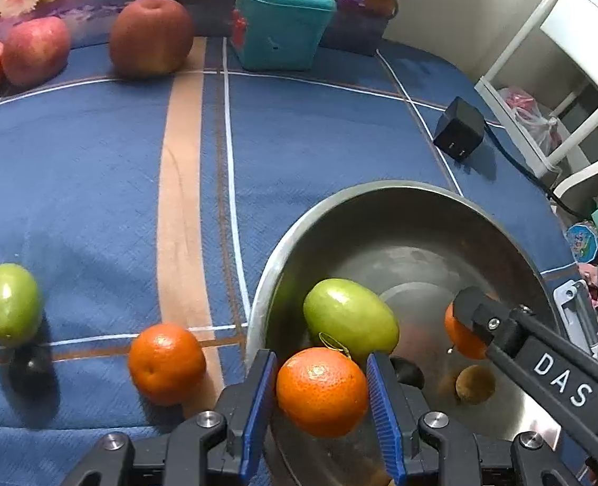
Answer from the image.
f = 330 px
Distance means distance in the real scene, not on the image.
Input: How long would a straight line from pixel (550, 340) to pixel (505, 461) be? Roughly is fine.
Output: 4 cm
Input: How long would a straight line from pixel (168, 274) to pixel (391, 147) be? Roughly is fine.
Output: 21 cm
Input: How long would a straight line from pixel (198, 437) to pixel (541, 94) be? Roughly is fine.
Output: 83 cm
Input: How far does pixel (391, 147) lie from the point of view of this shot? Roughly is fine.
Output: 27 cm
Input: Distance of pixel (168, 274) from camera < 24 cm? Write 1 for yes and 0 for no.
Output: 1
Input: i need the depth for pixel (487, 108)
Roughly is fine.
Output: 40 cm
